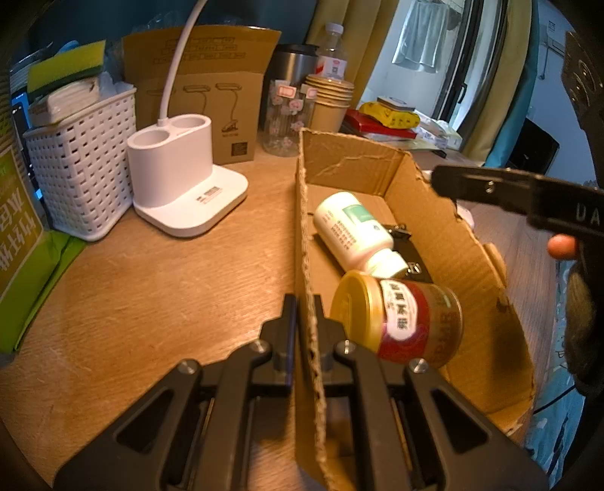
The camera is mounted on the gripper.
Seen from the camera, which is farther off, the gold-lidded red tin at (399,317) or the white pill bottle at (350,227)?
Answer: The white pill bottle.
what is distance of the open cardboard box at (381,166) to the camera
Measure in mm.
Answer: 239 mm.
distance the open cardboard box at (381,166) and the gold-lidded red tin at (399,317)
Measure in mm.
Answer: 195 mm.
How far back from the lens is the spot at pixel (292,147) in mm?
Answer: 301 mm.
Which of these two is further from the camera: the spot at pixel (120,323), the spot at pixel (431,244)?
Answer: The spot at pixel (431,244).
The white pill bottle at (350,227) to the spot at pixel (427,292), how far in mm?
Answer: 71 mm.
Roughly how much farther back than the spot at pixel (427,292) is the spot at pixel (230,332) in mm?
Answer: 29 mm.
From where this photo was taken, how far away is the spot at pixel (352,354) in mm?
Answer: 74 mm.
